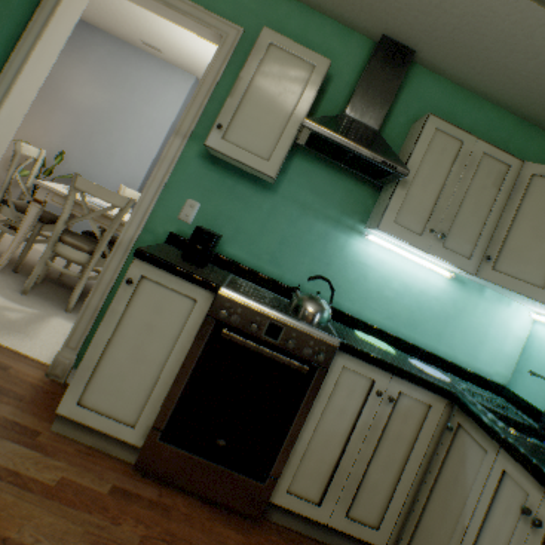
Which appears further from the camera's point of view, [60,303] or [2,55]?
[60,303]

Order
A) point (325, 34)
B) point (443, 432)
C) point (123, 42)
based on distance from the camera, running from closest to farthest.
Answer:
point (443, 432) < point (325, 34) < point (123, 42)

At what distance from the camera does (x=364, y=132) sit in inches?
95.7

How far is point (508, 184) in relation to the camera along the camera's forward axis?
7.98 feet

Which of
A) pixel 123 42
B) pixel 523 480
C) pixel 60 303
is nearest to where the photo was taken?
pixel 523 480

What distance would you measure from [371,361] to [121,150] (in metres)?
4.60

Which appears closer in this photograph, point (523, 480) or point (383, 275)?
point (523, 480)

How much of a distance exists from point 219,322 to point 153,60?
15.1 feet

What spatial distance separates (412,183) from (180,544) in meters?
1.88

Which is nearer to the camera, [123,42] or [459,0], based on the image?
[459,0]

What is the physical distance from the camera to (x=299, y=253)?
2.78 metres

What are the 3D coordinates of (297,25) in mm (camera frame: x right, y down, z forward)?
(149, -1468, 2635)

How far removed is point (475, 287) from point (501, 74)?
125 centimetres

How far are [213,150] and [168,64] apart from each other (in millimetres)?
3838

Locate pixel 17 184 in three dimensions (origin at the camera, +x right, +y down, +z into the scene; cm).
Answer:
(-293, -107, 580)

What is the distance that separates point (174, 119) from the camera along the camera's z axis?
5730 millimetres

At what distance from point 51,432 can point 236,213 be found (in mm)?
1338

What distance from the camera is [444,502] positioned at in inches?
83.0

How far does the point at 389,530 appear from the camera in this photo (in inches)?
92.7

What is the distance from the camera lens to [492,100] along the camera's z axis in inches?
104

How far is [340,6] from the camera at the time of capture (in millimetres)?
2442

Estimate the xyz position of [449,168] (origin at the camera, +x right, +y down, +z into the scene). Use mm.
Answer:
(960, -567, 2428)

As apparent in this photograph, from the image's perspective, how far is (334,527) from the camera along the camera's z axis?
2431 millimetres
